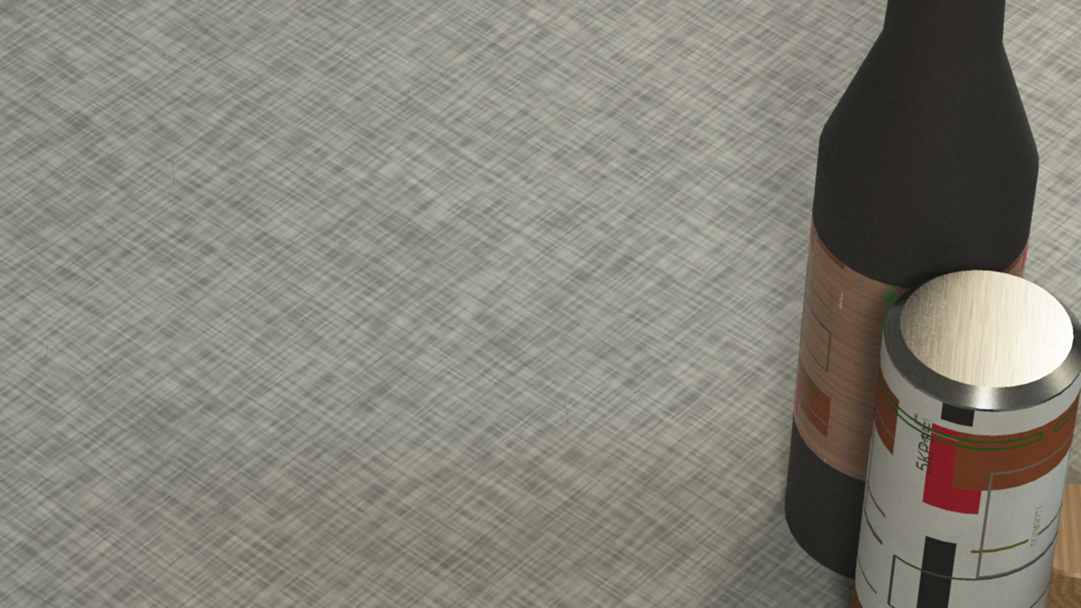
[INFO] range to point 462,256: 128.3cm
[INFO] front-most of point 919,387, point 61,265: Point 919,387
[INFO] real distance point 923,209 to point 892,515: 8.2cm
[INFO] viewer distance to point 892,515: 108.9cm
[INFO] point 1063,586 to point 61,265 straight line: 33.2cm
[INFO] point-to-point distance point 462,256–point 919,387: 26.1cm
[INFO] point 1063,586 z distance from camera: 115.9cm
